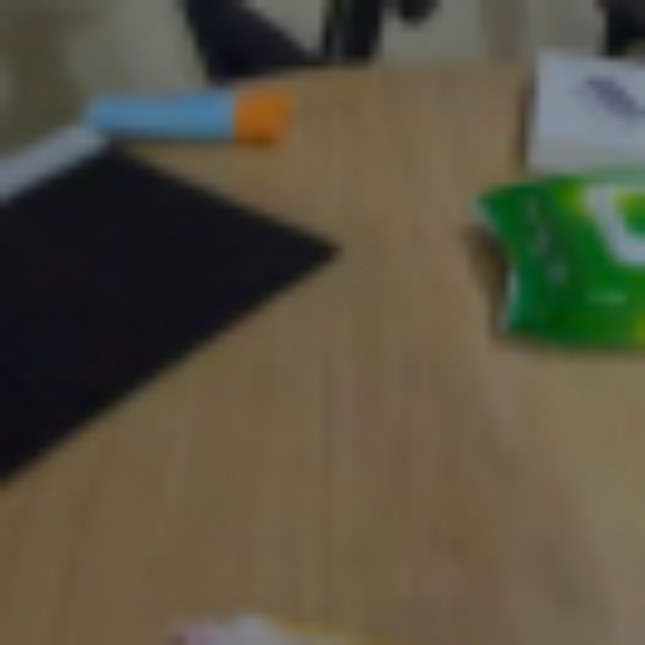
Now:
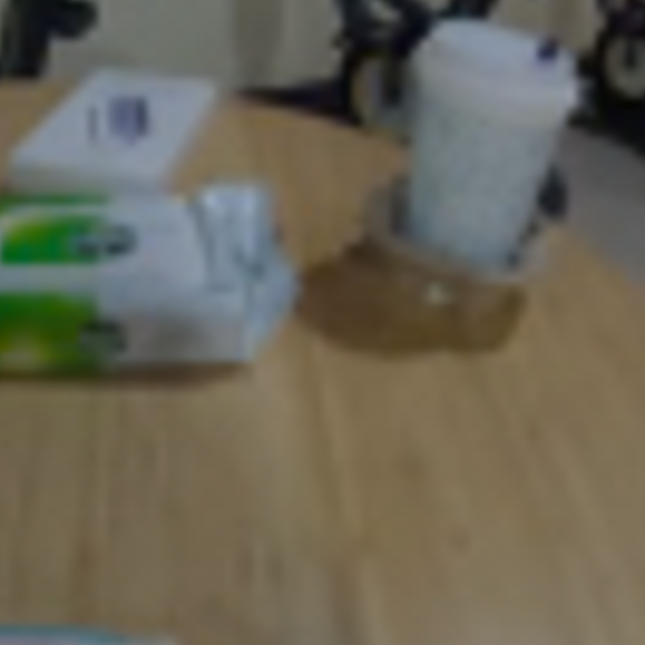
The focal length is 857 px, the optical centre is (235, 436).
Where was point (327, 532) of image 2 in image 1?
out of view
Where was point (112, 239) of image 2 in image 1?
out of view
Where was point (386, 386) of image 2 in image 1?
out of view
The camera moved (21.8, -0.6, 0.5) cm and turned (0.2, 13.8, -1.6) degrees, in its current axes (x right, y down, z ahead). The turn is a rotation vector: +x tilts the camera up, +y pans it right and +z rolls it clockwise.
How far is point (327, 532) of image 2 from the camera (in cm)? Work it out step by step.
Same point in image 1: out of view, so can't triangulate
Estimated depth ≈ 35.9 cm
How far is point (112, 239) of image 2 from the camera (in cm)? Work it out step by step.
Same point in image 1: out of view, so can't triangulate
Estimated depth ≈ 43.2 cm
